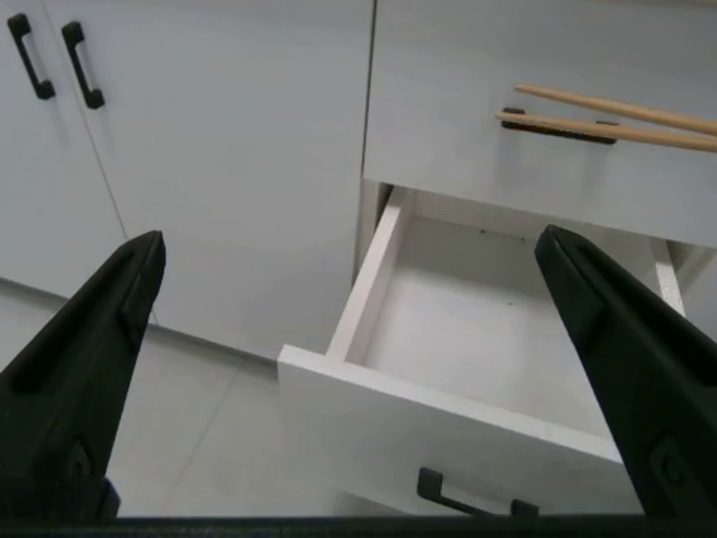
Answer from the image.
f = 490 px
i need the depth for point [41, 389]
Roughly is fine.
Approximately 8 cm.
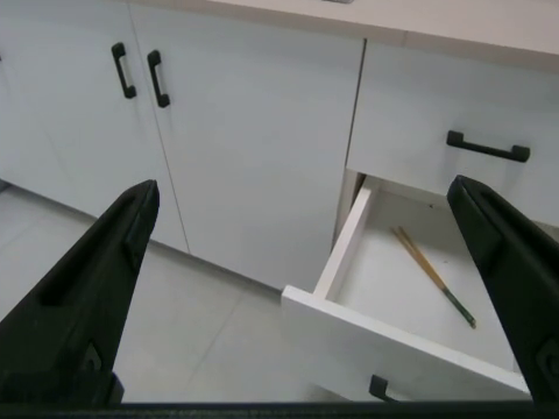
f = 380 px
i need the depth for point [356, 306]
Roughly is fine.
Approximately 65 cm.
